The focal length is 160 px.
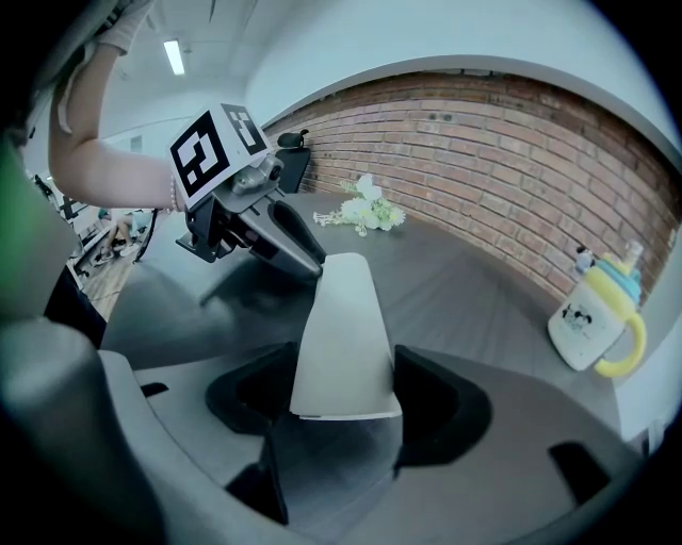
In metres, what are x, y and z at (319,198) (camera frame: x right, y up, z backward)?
(-0.093, 0.288, -0.601)

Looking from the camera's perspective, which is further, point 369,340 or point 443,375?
point 369,340

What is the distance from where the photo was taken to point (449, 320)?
16.6 cm

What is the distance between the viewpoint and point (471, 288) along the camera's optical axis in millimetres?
228

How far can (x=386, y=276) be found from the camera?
0.225 metres

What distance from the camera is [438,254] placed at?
1.040ft

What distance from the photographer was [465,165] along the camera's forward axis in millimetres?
467

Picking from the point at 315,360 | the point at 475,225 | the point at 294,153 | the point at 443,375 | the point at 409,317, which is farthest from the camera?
the point at 294,153

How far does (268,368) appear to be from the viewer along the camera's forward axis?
0.061m

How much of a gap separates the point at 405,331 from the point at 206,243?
0.695 ft

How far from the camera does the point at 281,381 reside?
0.070 m

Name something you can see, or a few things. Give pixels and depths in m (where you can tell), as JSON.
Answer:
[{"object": "brick wall", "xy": [512, 137]}, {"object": "case", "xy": [342, 335], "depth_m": 0.103}]

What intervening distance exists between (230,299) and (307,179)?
148.3cm

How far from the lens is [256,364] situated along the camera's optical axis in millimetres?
57

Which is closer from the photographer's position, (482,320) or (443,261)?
(482,320)

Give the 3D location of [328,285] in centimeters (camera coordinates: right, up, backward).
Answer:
(-1.1, -1.2, -13.1)
